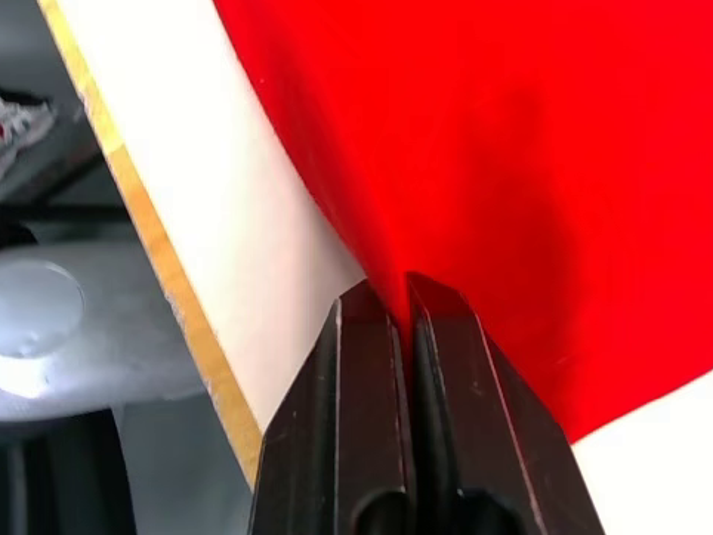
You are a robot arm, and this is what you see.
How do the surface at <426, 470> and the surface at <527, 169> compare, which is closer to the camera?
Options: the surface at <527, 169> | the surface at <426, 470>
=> the surface at <426, 470>
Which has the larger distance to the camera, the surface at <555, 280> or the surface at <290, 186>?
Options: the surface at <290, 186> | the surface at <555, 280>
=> the surface at <290, 186>
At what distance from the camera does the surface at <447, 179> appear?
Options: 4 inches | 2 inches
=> 4 inches
